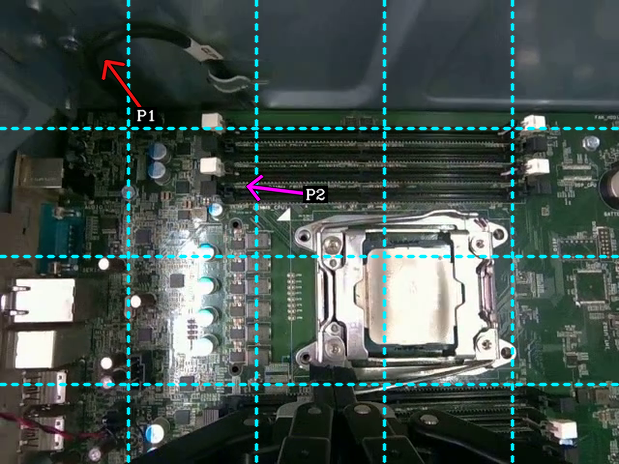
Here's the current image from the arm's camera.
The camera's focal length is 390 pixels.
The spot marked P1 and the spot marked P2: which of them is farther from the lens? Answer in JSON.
{"answer": "spot marked P2"}
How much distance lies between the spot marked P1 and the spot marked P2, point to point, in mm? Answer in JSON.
{"answer_mm": 76}
